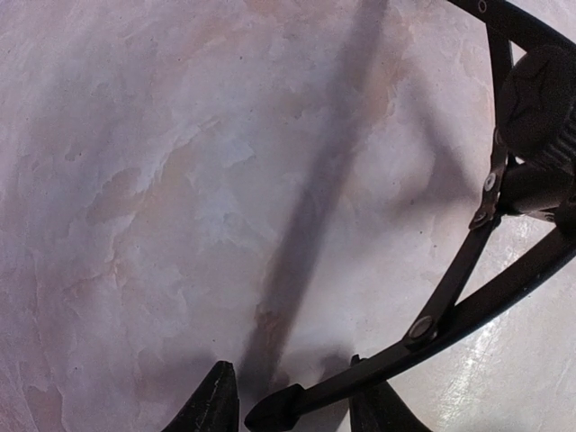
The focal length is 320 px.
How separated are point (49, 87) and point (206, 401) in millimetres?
149

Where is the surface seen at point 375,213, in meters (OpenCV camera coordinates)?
(0.028, -0.001, 0.101)

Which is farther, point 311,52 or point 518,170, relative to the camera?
point 311,52

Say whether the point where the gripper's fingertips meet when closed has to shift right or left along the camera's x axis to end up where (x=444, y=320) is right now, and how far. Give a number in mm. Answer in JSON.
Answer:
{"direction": "right", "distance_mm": 30}

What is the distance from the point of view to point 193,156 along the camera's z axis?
0.10m

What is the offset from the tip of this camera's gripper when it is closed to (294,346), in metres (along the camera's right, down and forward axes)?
(0.001, -0.008, 0.004)

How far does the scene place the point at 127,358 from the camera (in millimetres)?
100

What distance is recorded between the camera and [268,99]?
0.347 feet

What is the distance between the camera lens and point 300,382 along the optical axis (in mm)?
97

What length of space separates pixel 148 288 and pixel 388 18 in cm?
13.8

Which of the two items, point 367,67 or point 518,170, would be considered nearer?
point 518,170

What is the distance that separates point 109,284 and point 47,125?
79mm

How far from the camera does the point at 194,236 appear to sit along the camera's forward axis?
0.10 metres

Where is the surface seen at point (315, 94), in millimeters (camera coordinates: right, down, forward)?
(9, -42, 105)

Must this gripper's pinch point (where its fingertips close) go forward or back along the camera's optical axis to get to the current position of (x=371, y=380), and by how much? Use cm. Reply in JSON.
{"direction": "back", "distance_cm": 3.0}

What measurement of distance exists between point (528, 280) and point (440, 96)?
83 millimetres

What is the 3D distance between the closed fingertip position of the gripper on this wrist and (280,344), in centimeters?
1.1

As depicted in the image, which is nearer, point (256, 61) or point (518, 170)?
point (518, 170)

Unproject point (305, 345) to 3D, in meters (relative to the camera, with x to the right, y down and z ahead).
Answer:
(0.005, 0.042, 0.098)

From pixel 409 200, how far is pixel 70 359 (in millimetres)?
145

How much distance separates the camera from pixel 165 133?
4.20 inches

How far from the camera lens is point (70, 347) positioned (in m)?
0.10

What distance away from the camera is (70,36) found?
0.12m

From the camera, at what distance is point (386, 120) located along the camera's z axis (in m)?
0.10

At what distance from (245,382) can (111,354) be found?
53mm
